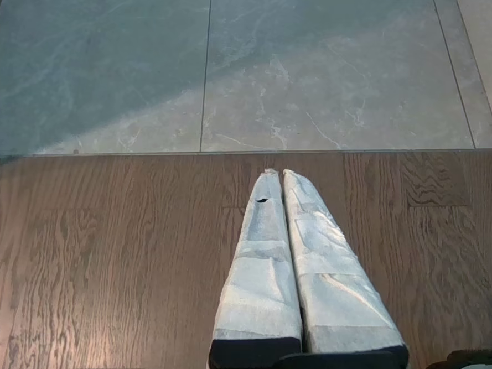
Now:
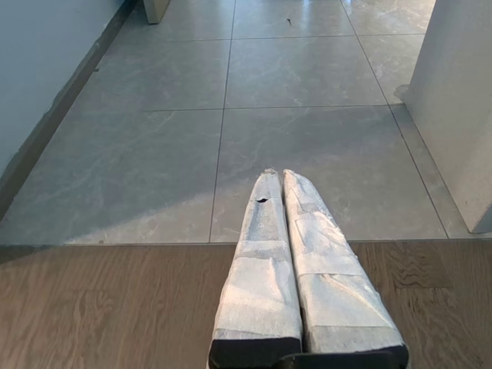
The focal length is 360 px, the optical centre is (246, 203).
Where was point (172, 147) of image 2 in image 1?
[150, 27]
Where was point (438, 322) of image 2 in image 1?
[450, 244]
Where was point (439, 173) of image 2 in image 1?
[475, 63]
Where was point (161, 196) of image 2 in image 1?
[141, 93]
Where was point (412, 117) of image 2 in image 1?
out of view
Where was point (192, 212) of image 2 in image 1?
[179, 114]
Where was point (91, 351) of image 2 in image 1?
[79, 275]
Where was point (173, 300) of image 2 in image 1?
[163, 220]
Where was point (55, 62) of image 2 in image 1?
out of view
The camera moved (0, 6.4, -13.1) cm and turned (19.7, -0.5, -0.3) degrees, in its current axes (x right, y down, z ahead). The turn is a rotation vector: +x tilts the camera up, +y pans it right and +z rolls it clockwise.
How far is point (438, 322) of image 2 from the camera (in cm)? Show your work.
In image 1: (450, 244)
Lens distortion: small
Without the rotation = (450, 244) rotated by (-19.7, 0.5, 0.3) degrees = (476, 382)
Disparity in y = 382 - 322 = 60 px
Pixels from centre = 382 - 203 = 179 px
Depth = (focal length * move down - pixels from centre * move ahead) / disparity = (360 * 6.4 - 179 * (-13.1)) / 60 = (2304 - (-2344.9)) / 60 = 4648.9 / 60 = 77.5 cm
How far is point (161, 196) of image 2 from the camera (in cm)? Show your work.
In image 1: (141, 93)
Lens distortion: small
Without the rotation = (141, 93) rotated by (-19.7, 0.5, 0.3) degrees = (149, 220)
Disparity in y = 220 - 196 = 24 px
Pixels from centre = 220 - 203 = 17 px
Depth = (focal length * move down - pixels from centre * move ahead) / disparity = (360 * 6.4 - 17 * (-13.1)) / 24 = (2304 - (-222.7)) / 24 = 2526.7 / 24 = 105.3 cm
